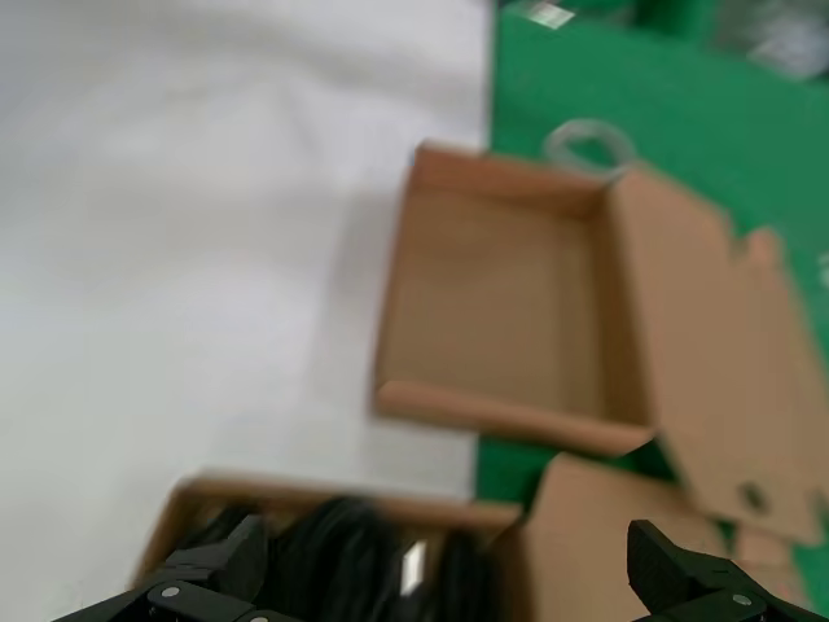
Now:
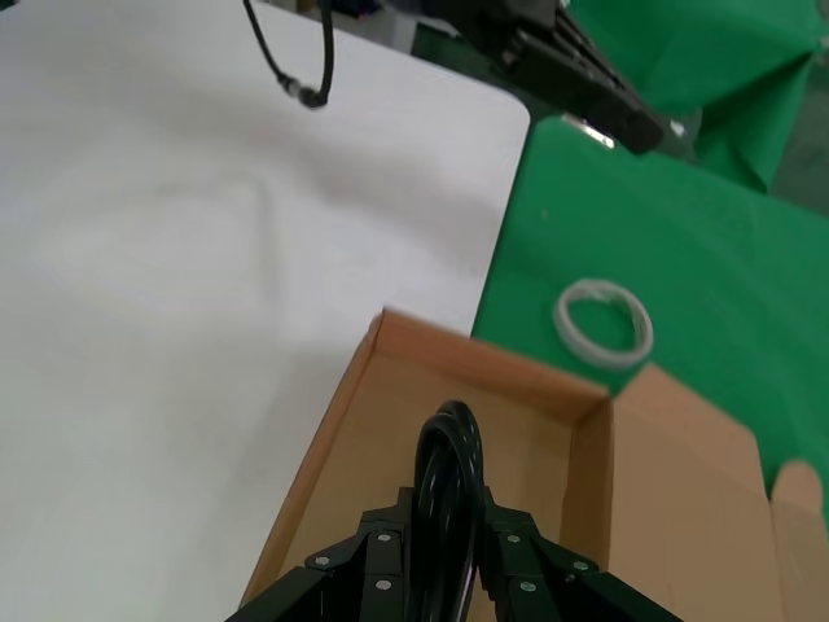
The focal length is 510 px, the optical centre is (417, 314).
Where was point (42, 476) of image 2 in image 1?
[185, 299]
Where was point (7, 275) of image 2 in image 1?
[96, 168]
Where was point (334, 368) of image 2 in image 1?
[387, 203]
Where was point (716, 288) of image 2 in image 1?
[677, 117]
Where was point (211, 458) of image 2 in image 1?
[311, 273]
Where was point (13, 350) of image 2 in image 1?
[126, 219]
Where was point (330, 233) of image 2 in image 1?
[352, 109]
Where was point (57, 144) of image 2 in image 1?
[94, 65]
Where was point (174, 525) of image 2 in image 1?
[298, 318]
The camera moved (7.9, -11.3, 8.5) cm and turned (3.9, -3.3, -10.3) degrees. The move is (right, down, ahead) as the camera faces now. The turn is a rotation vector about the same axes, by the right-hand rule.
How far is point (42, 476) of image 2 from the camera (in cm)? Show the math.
In image 1: (185, 299)
Lens distortion: small
Without the rotation = (185, 299) rotated by (-3.9, 3.3, 10.3) degrees = (223, 296)
Shift in x = 223 - 42 = 181 px
Pixels from centre = 223 - 417 = -194 px
Depth = (focal length * move right - pixels from centre * move ahead) / shift = (510 * 7.9 - (-194) * 8.5) / 181 = (4029 - (-1649)) / 181 = 5678 / 181 = 31.4 cm
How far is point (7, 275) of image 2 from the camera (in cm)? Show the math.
In image 1: (96, 168)
Lens distortion: small
Without the rotation = (96, 168) rotated by (-3.9, 3.3, 10.3) degrees = (168, 159)
Shift in x = 168 - 7 = 161 px
Pixels from centre = 168 - 417 = -249 px
Depth = (focal length * move right - pixels from centre * move ahead) / shift = (510 * 7.9 - (-249) * 8.5) / 161 = (4029 - (-2116.5)) / 161 = 6145.5 / 161 = 38.2 cm
